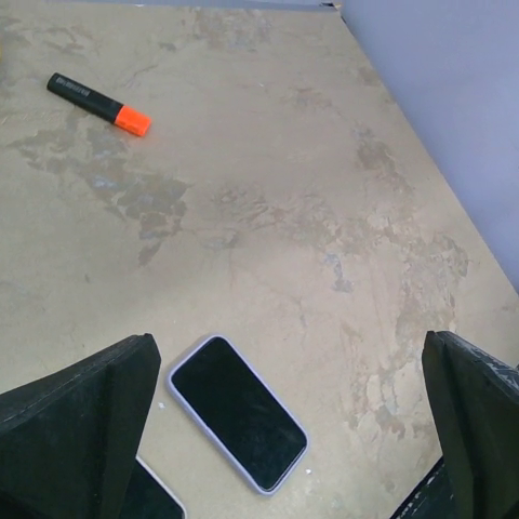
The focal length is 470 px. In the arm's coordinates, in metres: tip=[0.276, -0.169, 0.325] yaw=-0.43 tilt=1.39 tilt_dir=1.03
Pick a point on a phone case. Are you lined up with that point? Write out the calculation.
Phone case: pixel (176, 395)
Where the gripper would land if lowered straight down: (107, 458)
Offset right in the image ≈ 0.046 m
Offset up in the image ≈ 0.056 m
Image right, in the arm's axes = (cos(yaw), sin(yaw)) = (cos(-0.43), sin(-0.43)) = (0.909, -0.417)
Image up, in the arm's axes = (-sin(yaw), cos(yaw)) = (0.417, 0.909)
Move = offset right × image right + offset up × image up = 0.046 × (0.909, -0.417) + 0.056 × (0.417, 0.909) = (0.065, 0.032) m
Goal = tip + move = (0.276, -0.169) + (0.065, 0.032) = (0.341, -0.137) m
Distance to move = √(0.065² + 0.032²) = 0.072 m
Lined up (within 0.02 m)? 0.072 ≥ 0.02, so no
